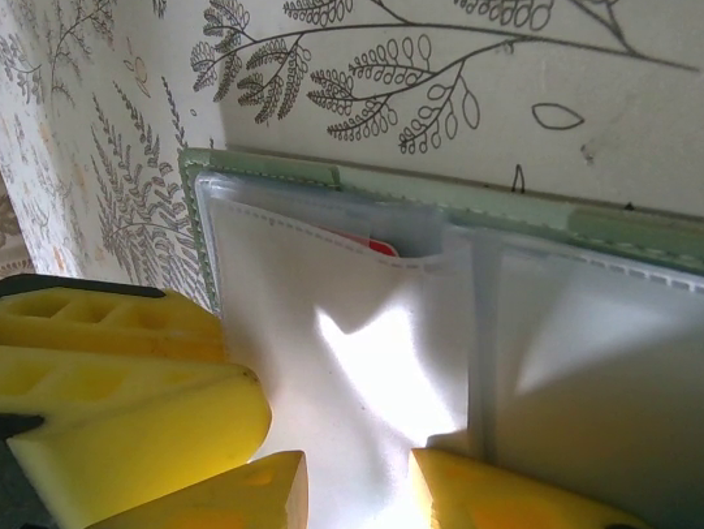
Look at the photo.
**Question:** camera to point <128, 308> distance pls
**Answer:** 11.5 cm.

**Question:** camera to point <24, 443> distance pls
**Answer:** 7.1 cm.

**Question:** camera to point <13, 351> distance pls
**Answer:** 9.3 cm.

**Question:** camera to point <122, 26> distance pls
**Answer:** 15.3 cm.

